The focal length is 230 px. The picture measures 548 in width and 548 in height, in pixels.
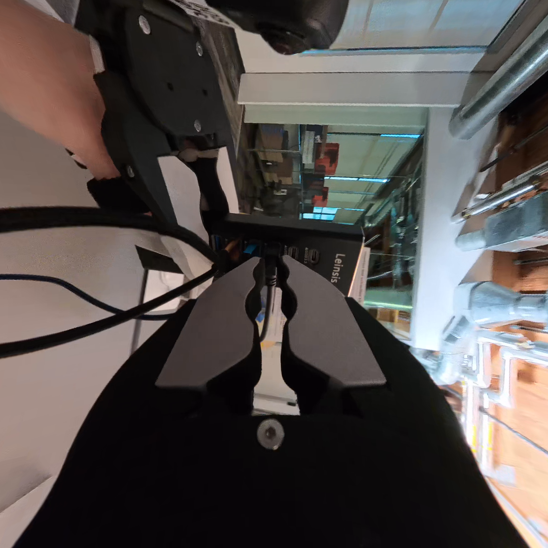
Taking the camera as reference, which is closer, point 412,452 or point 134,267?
point 412,452

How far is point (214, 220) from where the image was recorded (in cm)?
15.9

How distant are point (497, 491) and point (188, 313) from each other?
3.595 metres

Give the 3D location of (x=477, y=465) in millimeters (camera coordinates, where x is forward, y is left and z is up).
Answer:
(49, -43, -41)

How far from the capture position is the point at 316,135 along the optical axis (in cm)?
343.7

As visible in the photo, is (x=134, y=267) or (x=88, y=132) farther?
(x=134, y=267)

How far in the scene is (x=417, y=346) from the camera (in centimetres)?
260.4

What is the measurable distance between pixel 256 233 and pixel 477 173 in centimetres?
366.7

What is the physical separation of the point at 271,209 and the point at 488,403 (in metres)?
3.541

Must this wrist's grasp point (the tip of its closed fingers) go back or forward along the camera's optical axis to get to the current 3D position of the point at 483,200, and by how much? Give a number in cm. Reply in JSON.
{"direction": "forward", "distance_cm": 206.7}

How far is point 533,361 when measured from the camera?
1917mm

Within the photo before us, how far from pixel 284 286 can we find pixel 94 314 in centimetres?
49.1

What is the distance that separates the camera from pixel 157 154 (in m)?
0.116

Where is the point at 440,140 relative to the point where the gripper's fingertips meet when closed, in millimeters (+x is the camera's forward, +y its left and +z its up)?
(2623, -2006, 1599)

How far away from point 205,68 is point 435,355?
357.1 centimetres

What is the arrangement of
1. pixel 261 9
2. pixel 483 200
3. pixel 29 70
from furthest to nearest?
pixel 483 200 → pixel 29 70 → pixel 261 9

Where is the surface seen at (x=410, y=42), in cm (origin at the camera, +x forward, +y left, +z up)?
(251.7, -148.9, 253.5)

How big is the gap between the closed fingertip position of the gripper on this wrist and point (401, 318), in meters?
4.648

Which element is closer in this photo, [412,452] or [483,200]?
[412,452]

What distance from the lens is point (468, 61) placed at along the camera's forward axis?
2.564 metres

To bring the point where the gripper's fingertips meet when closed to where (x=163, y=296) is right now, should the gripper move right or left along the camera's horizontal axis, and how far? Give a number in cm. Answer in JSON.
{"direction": "left", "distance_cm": 6.0}

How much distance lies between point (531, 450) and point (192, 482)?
146.97 inches

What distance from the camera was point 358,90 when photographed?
2.815 meters

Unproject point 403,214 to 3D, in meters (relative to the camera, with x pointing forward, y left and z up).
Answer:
(4.054, -2.282, 1.049)

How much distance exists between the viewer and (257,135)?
3596 mm

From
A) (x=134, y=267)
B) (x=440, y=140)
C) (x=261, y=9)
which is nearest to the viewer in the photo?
(x=261, y=9)

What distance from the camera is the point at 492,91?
2182mm
